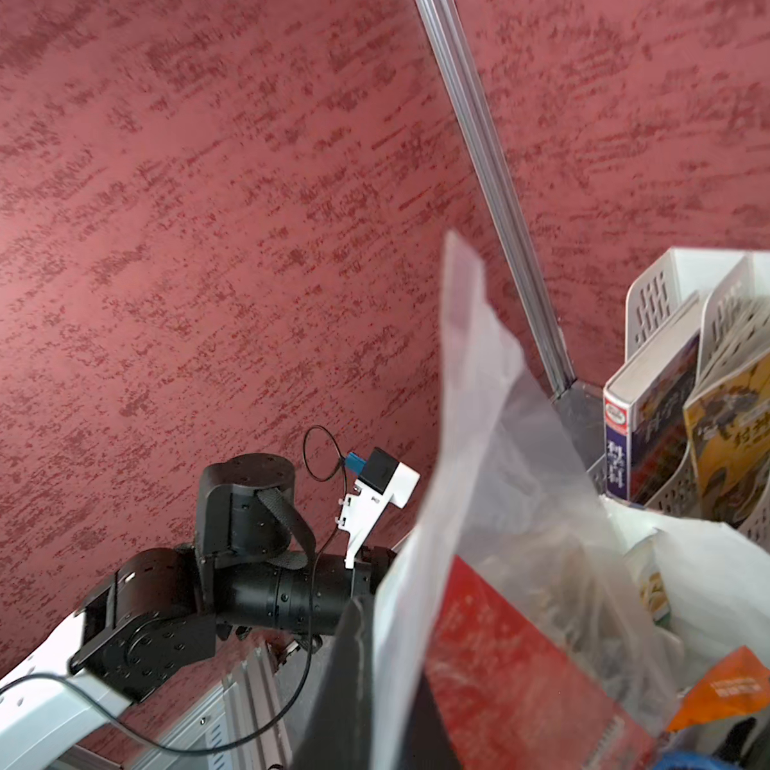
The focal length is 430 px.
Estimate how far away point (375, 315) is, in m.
0.672
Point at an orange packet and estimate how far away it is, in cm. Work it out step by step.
Position in the image: (733, 691)
Edges: (685, 727), (765, 667)
Size in pixels = √((765 − 685)² + (727 − 667)²) = 100 px
True size ≈ 6.0 cm
Distance from the camera = focal length × true size ÷ size in pixels = 430 × 6.0 ÷ 100 = 25.8 cm
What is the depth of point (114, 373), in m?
0.544
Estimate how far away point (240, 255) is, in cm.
56.8
